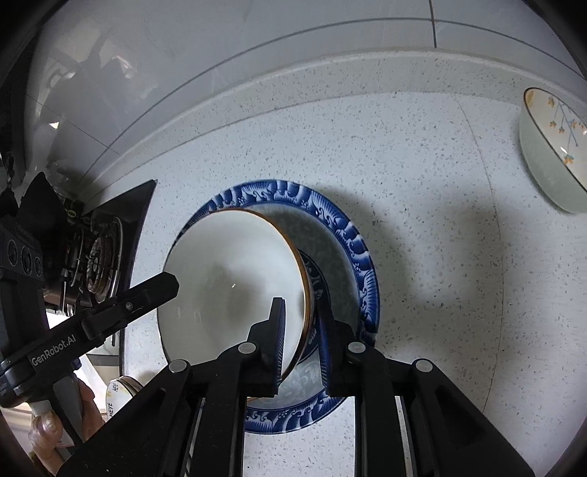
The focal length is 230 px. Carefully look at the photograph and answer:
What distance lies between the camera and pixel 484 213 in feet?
0.440

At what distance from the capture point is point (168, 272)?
0.167 meters

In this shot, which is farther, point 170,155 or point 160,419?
point 170,155

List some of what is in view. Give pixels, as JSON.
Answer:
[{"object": "blue-patterned plate", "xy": [345, 228]}, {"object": "black gas hob", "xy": [98, 253]}]

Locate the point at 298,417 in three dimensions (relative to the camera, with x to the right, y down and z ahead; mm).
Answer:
(4, 117, 123)

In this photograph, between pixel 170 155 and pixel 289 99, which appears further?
pixel 170 155

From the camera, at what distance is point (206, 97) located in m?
0.224

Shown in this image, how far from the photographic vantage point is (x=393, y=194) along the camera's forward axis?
168 millimetres

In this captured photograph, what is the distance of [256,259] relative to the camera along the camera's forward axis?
6.59 inches

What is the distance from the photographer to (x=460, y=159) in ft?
0.496

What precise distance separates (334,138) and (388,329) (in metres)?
0.184

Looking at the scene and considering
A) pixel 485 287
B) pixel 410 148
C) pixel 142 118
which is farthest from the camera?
pixel 142 118

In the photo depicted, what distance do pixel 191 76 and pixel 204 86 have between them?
0.076 feet

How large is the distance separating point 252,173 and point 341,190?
10.5 centimetres

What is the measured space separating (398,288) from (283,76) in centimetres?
23.6

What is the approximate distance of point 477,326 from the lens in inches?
4.60

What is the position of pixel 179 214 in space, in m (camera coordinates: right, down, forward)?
(-0.152, -0.044, 0.272)

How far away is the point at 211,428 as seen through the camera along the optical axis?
43mm
